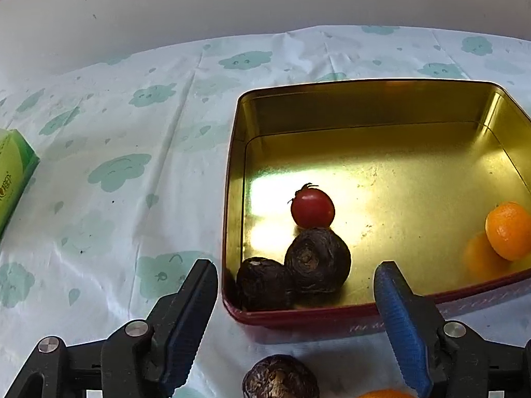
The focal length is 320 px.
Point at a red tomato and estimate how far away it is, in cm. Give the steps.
Location: (311, 207)
Endpoints: (293, 198), (331, 221)
Size in the image = √((331 − 293)² + (221 − 198)²) = 44 px
Physical size ≈ 2.8 cm
Depth = focal length × physical size ÷ size in the image = 320 × 2.8 ÷ 44 = 20.4 cm
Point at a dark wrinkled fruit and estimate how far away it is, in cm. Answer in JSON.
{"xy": [280, 387], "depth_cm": 12.5}
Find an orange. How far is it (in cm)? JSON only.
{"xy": [510, 226], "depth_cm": 17.0}
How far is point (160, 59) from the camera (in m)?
0.410
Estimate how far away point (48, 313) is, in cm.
17.3
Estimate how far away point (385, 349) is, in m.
0.157
